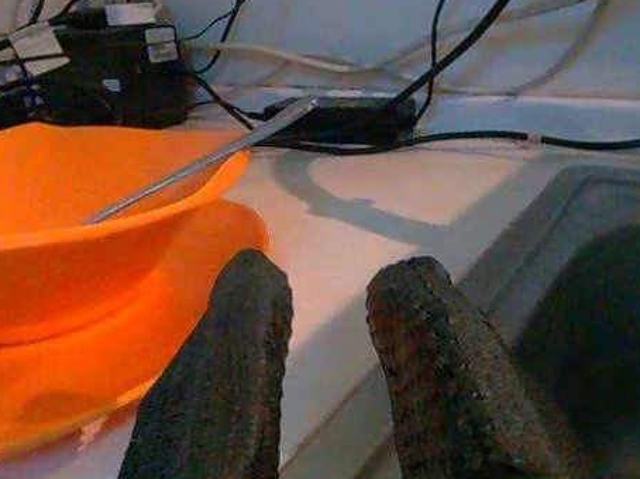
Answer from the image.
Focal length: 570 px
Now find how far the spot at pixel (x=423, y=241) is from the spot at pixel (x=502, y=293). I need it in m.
0.066
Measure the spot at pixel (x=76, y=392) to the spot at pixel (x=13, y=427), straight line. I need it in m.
0.024
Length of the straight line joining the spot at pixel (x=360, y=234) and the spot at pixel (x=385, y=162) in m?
0.135
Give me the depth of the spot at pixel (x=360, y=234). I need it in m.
0.319
